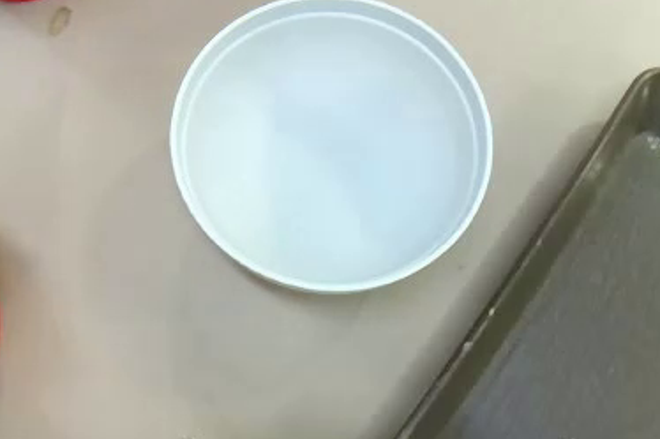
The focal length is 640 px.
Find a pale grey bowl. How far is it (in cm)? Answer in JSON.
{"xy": [329, 141], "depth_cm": 26.3}
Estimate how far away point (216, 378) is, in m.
0.244
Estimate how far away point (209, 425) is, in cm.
24.1
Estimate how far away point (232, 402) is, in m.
0.243
